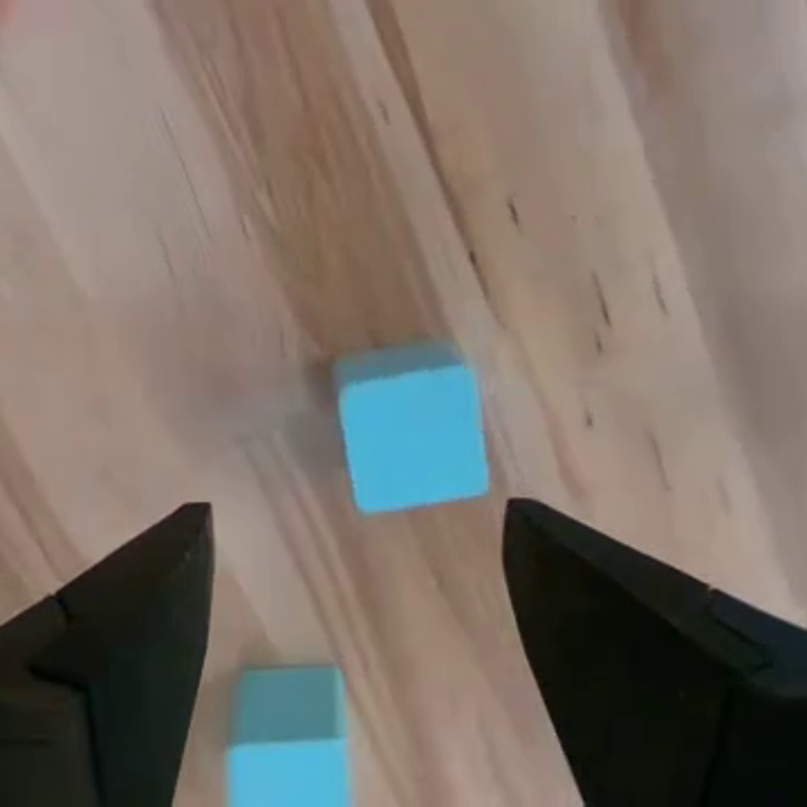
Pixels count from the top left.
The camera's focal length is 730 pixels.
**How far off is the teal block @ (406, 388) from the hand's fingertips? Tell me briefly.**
Around 50 mm, I'd say.

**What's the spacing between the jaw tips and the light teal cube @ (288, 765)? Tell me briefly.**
Around 98 mm, I'd say.

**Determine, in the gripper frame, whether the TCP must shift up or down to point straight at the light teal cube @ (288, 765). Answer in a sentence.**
Move down.

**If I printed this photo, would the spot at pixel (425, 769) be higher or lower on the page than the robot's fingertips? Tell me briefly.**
The spot at pixel (425, 769) is lower in the photo.

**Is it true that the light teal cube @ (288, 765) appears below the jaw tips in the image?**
Yes.

